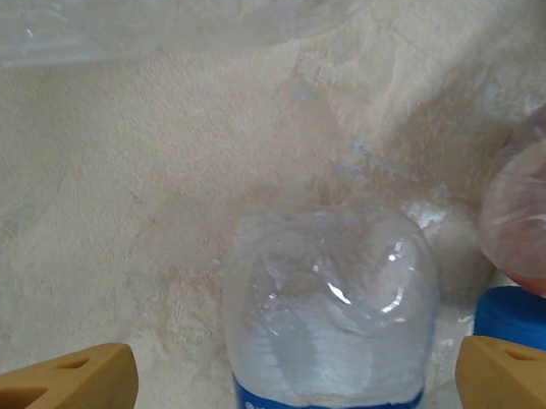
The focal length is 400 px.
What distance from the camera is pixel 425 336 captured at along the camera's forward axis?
9.7cm

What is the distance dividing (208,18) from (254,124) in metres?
0.038

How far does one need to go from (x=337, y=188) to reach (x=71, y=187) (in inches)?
3.98

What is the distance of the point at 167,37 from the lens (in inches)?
5.46

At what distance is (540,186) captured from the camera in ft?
0.331

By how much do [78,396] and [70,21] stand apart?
12.6 cm

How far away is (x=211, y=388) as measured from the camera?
0.543 ft

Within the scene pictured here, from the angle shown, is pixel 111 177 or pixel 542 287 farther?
pixel 111 177

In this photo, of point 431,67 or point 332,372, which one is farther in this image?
point 431,67

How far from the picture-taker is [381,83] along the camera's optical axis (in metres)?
0.133

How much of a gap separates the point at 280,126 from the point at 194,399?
11.9 centimetres

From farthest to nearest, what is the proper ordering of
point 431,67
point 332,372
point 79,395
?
point 431,67, point 332,372, point 79,395

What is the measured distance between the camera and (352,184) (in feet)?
0.463

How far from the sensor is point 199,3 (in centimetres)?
13.5

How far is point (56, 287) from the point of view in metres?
0.165

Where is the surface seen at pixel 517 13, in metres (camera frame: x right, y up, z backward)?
(0.078, 0.061, -0.123)

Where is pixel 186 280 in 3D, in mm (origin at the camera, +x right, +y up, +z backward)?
(-34, -30, -157)

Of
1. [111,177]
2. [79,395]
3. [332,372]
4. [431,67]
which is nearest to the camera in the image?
[79,395]

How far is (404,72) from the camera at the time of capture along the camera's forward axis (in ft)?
0.431

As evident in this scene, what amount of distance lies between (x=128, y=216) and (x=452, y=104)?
124mm

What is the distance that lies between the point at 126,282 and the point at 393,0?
142 mm

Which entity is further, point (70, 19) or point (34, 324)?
point (34, 324)

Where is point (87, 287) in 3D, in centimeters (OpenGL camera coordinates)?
(-7.5, -3.4, -16.3)
